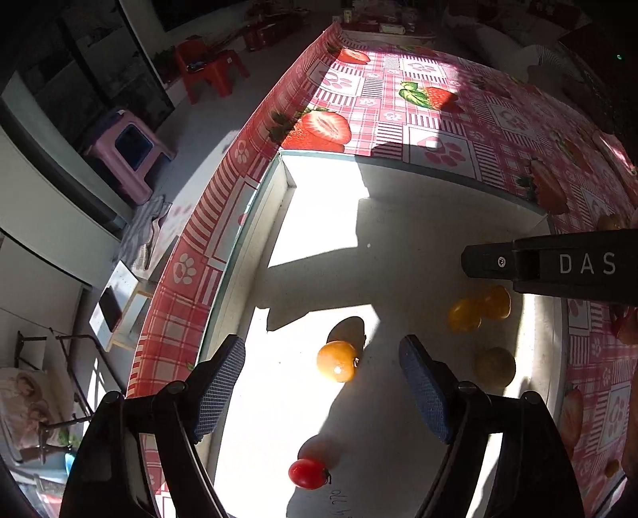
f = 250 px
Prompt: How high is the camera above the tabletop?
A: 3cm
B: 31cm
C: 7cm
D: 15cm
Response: D

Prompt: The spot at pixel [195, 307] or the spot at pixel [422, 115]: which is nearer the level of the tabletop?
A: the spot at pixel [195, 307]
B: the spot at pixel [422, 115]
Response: B

